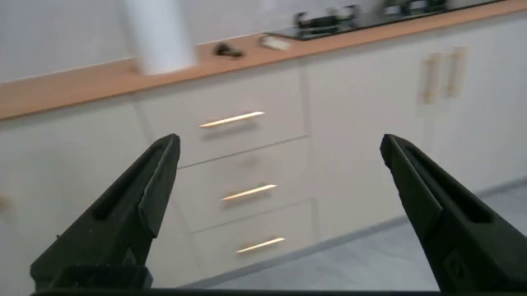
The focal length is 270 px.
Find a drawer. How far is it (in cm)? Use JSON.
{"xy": [255, 93], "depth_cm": 65.3}
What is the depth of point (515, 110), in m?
0.907
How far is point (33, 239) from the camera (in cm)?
68.0
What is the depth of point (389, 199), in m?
0.949
